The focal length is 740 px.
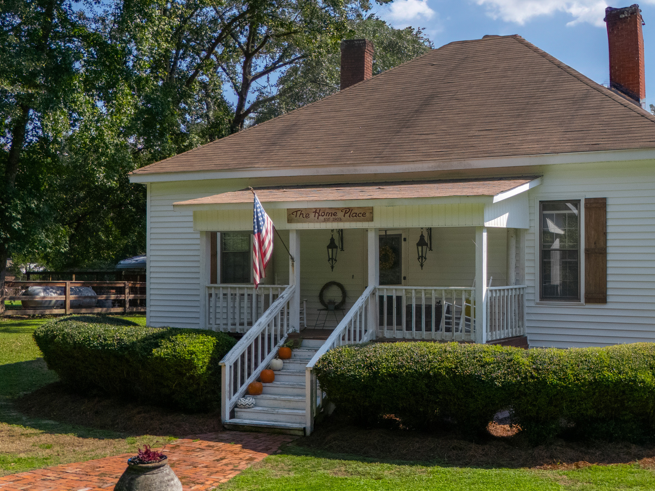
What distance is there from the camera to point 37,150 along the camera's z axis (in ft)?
84.0

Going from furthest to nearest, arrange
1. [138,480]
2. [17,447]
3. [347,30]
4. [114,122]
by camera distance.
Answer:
[347,30]
[114,122]
[17,447]
[138,480]

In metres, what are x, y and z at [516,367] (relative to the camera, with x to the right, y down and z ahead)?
(2.25, 1.46, 8.57)

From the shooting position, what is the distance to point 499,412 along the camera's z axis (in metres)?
9.75

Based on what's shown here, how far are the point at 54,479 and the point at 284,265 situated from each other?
23.4ft

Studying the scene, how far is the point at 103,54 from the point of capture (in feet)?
79.6

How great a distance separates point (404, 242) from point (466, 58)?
516cm

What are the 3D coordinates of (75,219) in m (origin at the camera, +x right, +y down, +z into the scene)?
(-9.99, -1.03, 31.73)

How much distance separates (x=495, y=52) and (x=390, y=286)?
7.11 meters

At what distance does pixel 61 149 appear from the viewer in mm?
23885

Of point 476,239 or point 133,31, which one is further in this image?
point 133,31

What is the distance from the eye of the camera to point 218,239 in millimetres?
14455

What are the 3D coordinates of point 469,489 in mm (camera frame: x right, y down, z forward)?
(1427, 2456, 7246)

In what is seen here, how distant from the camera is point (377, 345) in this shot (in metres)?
9.74

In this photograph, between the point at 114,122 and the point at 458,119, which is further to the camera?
the point at 114,122

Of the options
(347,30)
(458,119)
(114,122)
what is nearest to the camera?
(458,119)

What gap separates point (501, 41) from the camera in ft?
54.2

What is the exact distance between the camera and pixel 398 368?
29.8 feet

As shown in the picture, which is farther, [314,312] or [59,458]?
[314,312]

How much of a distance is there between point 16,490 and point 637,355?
6.99m

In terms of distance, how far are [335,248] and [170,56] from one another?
56.9 feet

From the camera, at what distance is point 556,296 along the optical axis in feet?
39.1

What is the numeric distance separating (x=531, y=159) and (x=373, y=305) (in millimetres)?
3515
